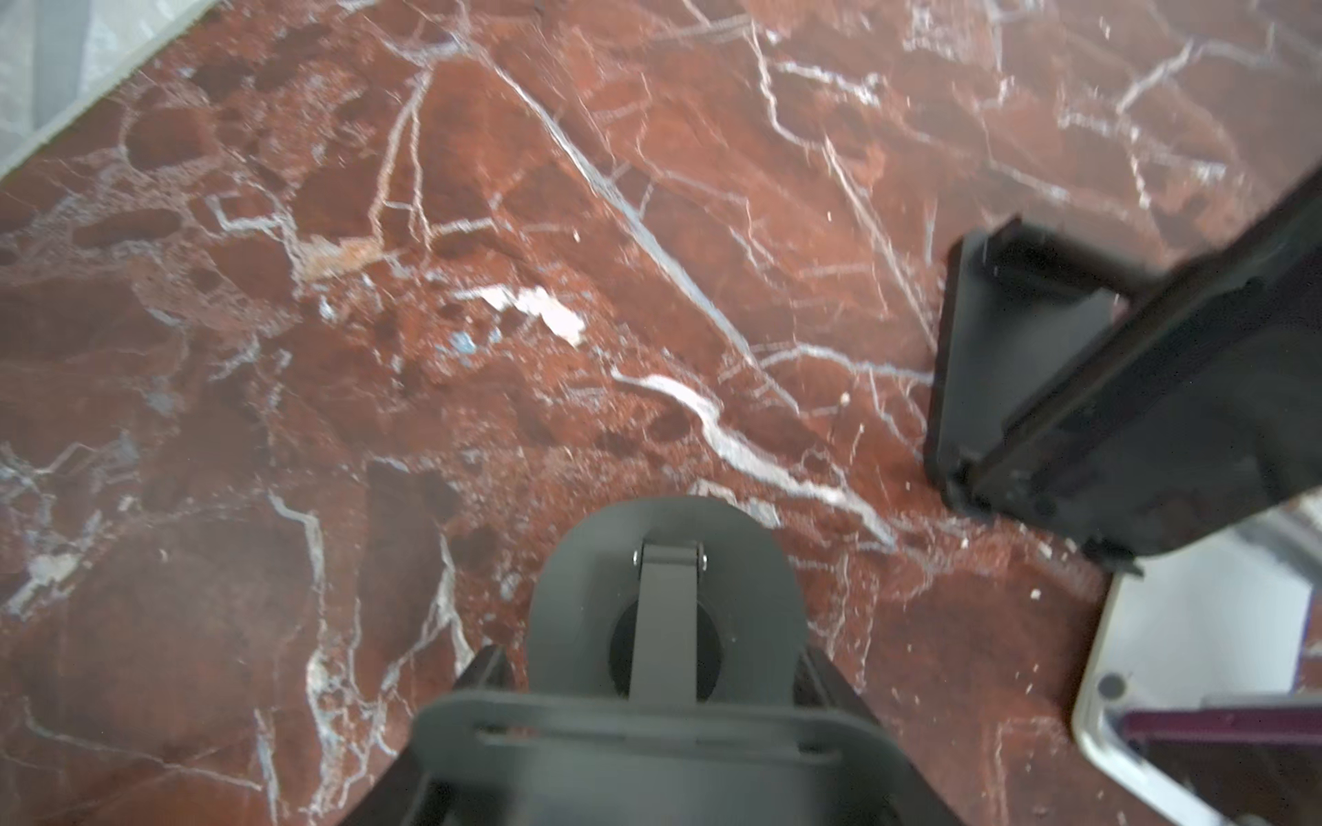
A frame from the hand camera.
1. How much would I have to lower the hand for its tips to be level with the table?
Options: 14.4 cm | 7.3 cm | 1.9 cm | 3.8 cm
7.3 cm
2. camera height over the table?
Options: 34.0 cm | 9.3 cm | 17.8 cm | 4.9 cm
17.8 cm
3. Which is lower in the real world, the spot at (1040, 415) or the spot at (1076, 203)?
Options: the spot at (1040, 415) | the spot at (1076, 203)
the spot at (1076, 203)
